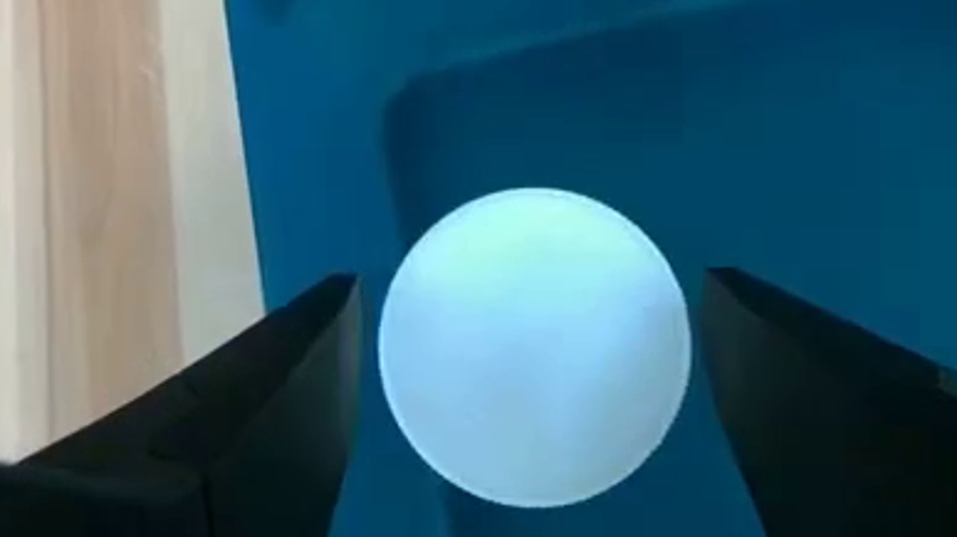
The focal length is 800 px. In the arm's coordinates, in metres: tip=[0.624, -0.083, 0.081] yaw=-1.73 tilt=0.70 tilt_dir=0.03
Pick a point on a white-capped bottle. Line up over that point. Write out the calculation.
White-capped bottle: at (532, 342)
Going straight down, the gripper lands at: (529, 312)
Gap right in the picture ≈ 0.001 m
Gap up in the picture ≈ -0.004 m
Picture right, in the arm's axes = (cos(yaw), sin(yaw)) = (cos(-1.73), sin(-1.73)) = (-0.159, -0.987)
Picture up, in the arm's axes = (-sin(yaw), cos(yaw)) = (0.987, -0.159)
Move = gap right × picture right + gap up × picture up = 0.001 × (-0.159, -0.987) + (-0.004) × (0.987, -0.159) = (-0.004, 0.000) m
New position = tip + move = (0.624, -0.083) + (-0.004, 0.000) = (0.620, -0.083) m
Distance to move = √((-0.004)² + 0.000²) = 0.004 m
Lined up already (within 0.02 m)? 0.004 < 0.02, so yes
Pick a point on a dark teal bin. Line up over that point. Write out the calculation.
Dark teal bin: at (842, 38)
Going straight down, the gripper lands at: (529, 312)
Gap right in the picture ≈ 0.073 m
Gap up in the picture ≈ 0.075 m
Picture right, in the arm's axes = (cos(yaw), sin(yaw)) = (cos(-1.73), sin(-1.73)) = (-0.159, -0.987)
Picture up, in the arm's axes = (-sin(yaw), cos(yaw)) = (0.987, -0.159)
Move = gap right × picture right + gap up × picture up = 0.073 × (-0.159, -0.987) + 0.075 × (0.987, -0.159) = (0.062, -0.084) m
New position = tip + move = (0.624, -0.083) + (0.062, -0.084) = (0.686, -0.167) m
Distance to move = √(0.062² + (-0.084)²) = 0.104 m
Lined up already (within 0.02 m)? 0.104 ≥ 0.02, so no
